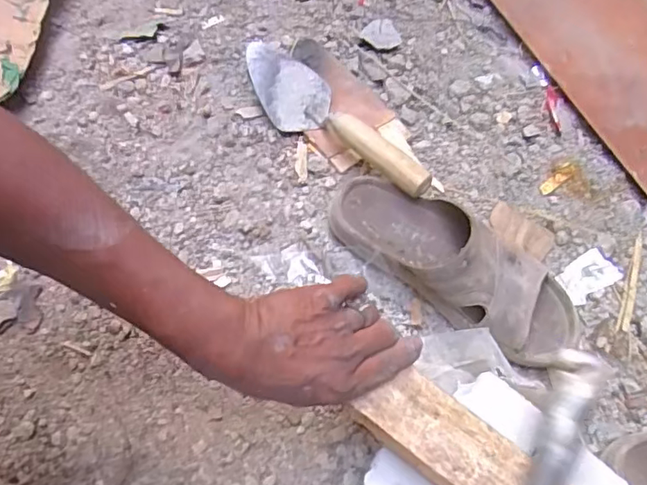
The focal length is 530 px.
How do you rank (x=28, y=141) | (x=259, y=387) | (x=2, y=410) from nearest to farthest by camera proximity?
(x=28, y=141) < (x=259, y=387) < (x=2, y=410)

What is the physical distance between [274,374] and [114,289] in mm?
120

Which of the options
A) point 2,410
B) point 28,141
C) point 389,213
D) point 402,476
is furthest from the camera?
point 389,213

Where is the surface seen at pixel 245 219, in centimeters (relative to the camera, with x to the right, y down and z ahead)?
(-9.0, -2.7, 60.4)

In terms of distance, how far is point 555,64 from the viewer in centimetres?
69.3

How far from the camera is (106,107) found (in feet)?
2.140

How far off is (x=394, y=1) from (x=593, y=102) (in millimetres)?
289

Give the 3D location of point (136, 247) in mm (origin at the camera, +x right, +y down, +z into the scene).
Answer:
(-119, 3, 332)

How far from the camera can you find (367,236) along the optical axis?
0.569m

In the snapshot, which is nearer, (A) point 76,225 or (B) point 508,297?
(A) point 76,225

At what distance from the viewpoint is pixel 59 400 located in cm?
49.8

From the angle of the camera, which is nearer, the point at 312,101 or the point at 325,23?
the point at 312,101

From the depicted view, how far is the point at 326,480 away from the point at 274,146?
37.6 centimetres

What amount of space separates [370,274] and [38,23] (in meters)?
0.503

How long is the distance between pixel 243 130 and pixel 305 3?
0.224 meters

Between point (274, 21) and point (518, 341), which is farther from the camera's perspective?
point (274, 21)

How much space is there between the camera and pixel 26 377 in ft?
1.655

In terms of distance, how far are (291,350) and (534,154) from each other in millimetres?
436

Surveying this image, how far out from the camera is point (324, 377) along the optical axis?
1.225 ft

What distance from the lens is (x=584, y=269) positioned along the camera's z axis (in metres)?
0.598

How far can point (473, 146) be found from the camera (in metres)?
0.656

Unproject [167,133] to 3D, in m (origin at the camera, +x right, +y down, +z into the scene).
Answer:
(-0.192, -0.134, 0.645)

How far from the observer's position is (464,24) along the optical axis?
728mm
